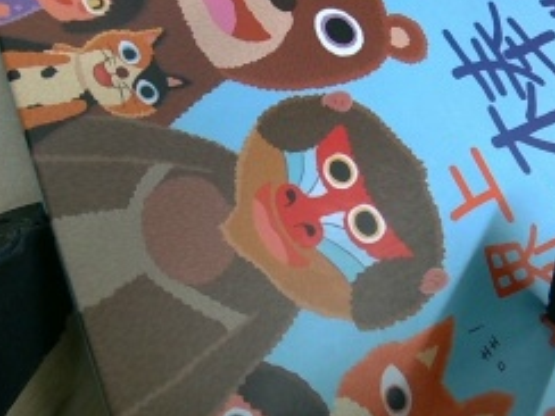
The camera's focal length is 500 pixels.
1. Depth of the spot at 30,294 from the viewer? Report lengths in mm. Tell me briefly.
The camera is separated from the spot at 30,294 by 73 millimetres.
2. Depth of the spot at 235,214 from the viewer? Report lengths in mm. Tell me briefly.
The camera is separated from the spot at 235,214 by 84 millimetres.
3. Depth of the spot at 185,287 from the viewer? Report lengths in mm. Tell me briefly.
The camera is separated from the spot at 185,287 by 78 millimetres.
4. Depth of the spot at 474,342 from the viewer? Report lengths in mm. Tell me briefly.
The camera is separated from the spot at 474,342 by 89 millimetres.
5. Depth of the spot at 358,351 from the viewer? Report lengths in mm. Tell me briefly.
The camera is separated from the spot at 358,351 by 83 millimetres.
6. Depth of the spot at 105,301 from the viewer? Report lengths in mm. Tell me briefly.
The camera is separated from the spot at 105,301 by 74 millimetres.
